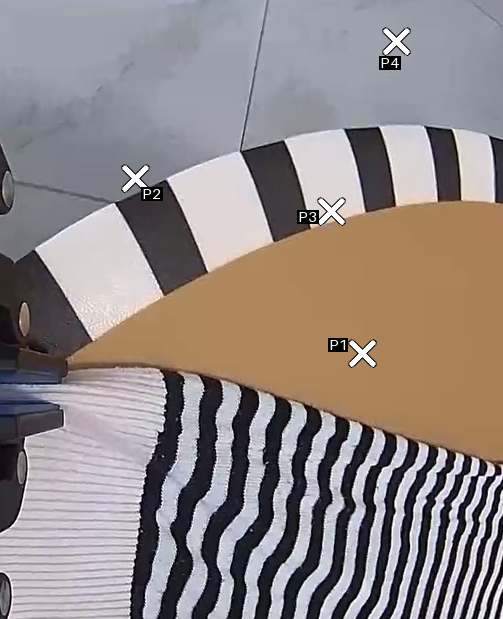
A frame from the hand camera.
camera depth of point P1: 233 mm
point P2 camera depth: 935 mm
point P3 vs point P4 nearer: point P3
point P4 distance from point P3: 1204 mm
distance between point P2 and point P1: 772 mm
